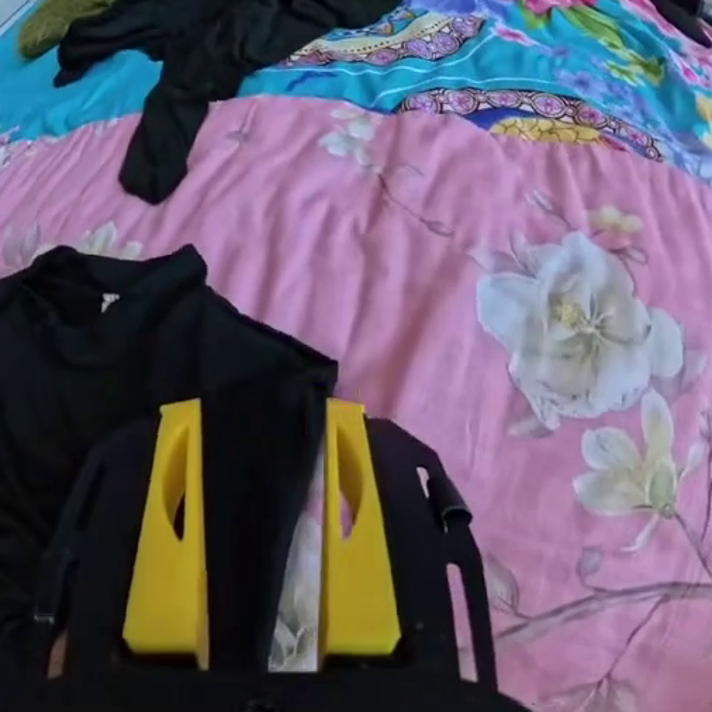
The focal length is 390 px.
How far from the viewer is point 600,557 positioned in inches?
7.58

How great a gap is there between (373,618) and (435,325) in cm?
19.8

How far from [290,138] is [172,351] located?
0.702ft

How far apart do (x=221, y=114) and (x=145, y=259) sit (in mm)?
178

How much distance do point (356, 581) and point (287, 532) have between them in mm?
164

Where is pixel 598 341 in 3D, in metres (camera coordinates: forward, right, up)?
(0.229, 0.153, 0.013)

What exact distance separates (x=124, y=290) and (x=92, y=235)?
0.357 feet

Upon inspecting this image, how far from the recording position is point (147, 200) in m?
0.318

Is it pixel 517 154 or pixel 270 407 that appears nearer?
pixel 270 407

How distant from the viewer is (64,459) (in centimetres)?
24.8

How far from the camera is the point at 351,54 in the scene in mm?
364

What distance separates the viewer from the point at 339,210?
28.3 cm

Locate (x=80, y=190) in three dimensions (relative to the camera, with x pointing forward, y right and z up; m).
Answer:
(0.345, -0.289, 0.195)

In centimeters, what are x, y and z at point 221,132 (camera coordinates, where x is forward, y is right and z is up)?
(33.1, -11.6, 21.6)

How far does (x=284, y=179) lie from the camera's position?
0.295 m

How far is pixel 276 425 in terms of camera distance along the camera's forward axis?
0.746 feet

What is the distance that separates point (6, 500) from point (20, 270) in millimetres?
236

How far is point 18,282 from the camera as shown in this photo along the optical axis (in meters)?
0.290

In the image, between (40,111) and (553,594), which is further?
(40,111)

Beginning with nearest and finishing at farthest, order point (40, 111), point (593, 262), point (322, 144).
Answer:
1. point (593, 262)
2. point (322, 144)
3. point (40, 111)

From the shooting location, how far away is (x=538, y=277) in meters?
0.248

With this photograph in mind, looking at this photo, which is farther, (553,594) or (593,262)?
(593,262)

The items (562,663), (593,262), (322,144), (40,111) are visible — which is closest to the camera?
(562,663)
